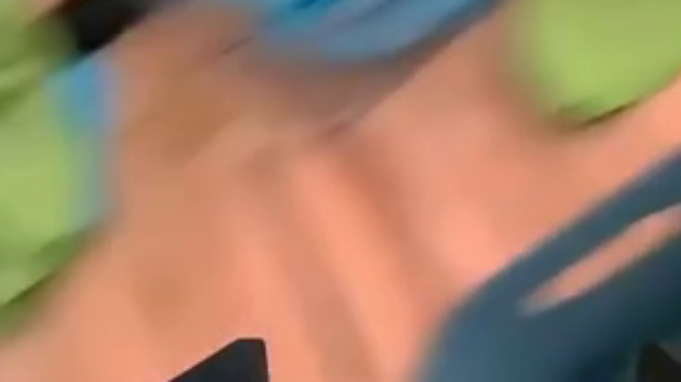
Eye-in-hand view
> Report the depth value at the surface at (83, 110).
61.9 cm
> What depth would a depth sensor at the camera report for the surface at (269, 211)?
48.2 cm
> I'm trying to figure out if the surface at (641, 233) or the surface at (628, 79) is closer to the camera. Which?
the surface at (641, 233)
